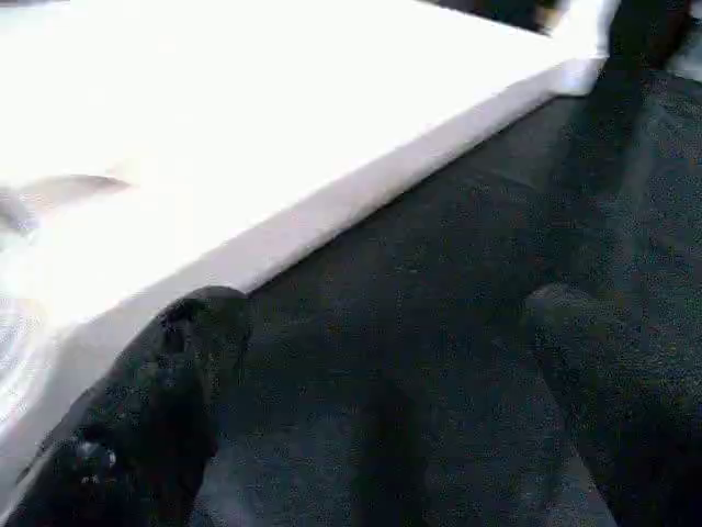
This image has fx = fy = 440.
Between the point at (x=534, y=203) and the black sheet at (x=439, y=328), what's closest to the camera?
The black sheet at (x=439, y=328) sits closer.
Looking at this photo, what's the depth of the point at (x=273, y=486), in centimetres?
13.0cm, roughly.
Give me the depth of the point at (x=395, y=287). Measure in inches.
7.8in or so.
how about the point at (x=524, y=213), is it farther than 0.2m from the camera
yes
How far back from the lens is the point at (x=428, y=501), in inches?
The camera is 5.1in from the point at (x=428, y=501).
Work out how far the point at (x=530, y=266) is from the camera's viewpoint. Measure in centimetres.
The depth is 21.6cm.
